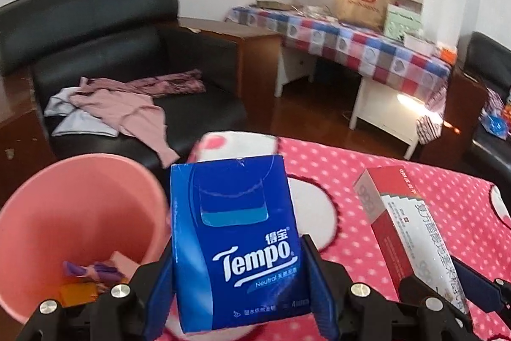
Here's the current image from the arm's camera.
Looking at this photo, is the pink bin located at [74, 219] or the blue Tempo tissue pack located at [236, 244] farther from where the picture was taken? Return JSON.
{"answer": "pink bin"}
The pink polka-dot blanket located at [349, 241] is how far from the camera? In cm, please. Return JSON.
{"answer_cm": 25.6}
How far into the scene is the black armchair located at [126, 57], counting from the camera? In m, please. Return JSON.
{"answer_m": 0.848}
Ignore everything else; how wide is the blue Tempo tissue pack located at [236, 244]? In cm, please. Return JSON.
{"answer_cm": 5.2}
